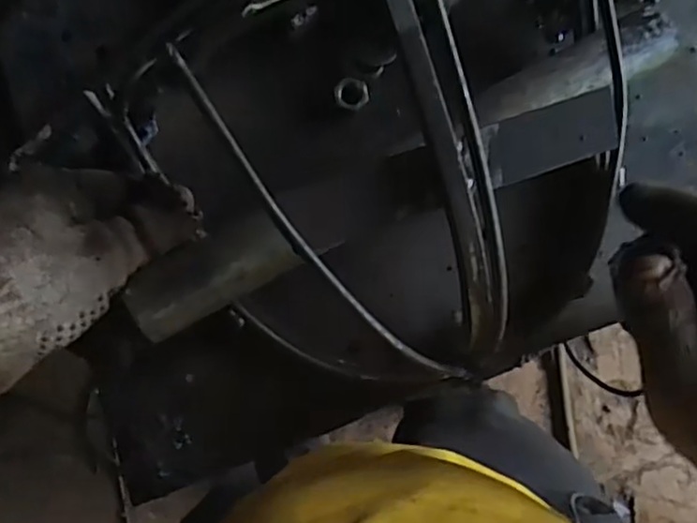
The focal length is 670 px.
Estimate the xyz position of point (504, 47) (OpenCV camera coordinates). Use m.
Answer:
(0.087, -0.120, 0.375)

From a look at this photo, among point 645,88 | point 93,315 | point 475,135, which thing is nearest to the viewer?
point 475,135

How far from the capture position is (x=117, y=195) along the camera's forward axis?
0.993 ft

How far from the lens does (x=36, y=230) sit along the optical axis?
0.27m

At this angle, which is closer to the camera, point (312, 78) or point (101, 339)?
point (101, 339)

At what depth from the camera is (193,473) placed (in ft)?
1.13

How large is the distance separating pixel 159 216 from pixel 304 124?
0.10 metres

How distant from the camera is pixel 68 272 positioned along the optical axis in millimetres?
267

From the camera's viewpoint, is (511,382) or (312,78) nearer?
(312,78)

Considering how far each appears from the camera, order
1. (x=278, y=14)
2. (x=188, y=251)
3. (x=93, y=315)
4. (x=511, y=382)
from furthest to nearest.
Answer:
(x=511, y=382) → (x=278, y=14) → (x=188, y=251) → (x=93, y=315)

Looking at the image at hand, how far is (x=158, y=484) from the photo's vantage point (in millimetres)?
340

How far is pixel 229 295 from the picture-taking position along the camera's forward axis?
0.30 m

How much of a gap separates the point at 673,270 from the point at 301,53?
0.694ft

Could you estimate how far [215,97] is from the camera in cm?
35.2

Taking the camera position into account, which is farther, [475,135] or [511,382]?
[511,382]

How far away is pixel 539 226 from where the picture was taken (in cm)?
35.4

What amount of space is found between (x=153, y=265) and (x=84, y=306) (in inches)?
1.50

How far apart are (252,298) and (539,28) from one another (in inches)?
8.65

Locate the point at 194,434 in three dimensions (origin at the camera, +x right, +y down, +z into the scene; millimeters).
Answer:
(-80, 90, 349)

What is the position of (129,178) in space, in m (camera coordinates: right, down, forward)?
(-0.101, -0.038, 0.311)

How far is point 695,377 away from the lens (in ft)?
0.89

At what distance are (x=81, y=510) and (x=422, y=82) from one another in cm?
112.3

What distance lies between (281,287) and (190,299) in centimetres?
6.4
